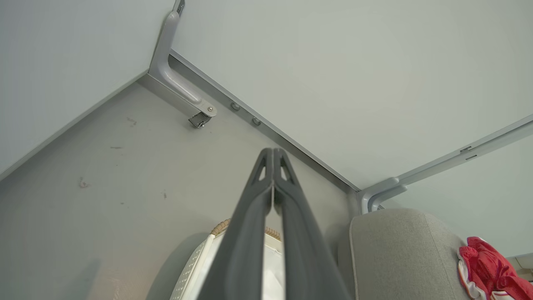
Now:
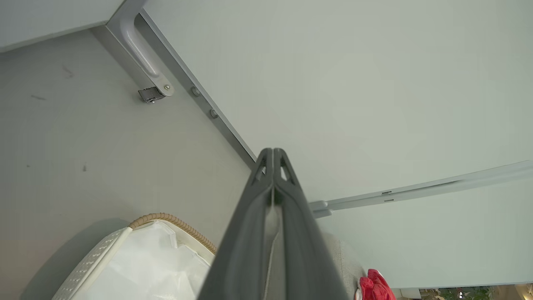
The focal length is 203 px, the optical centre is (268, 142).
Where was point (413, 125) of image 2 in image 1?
[474, 64]
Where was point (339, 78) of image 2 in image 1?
[370, 42]
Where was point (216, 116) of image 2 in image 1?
[260, 123]
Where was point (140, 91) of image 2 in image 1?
[190, 120]
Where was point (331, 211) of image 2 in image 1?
[406, 186]
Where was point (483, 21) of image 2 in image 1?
out of view
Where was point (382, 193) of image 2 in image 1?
[460, 151]
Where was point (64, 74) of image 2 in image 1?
[130, 123]
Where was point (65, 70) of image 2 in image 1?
[129, 120]
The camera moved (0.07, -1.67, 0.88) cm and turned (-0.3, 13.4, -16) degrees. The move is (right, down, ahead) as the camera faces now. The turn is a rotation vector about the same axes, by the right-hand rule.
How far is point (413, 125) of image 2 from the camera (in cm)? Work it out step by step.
Same point in image 1: (474, 64)
Lens distortion: too large to triangulate
Estimated depth ≈ 60.0 cm
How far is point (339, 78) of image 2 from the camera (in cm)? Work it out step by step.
Same point in image 1: (370, 42)
Lens distortion: small
With the camera's turn undone = (370, 42) rotated by (0.3, -13.4, 16) degrees = (337, 73)
Disparity in y = 73 − 78 = -5 px, too small to triangulate
Estimated depth ≈ 55.4 cm
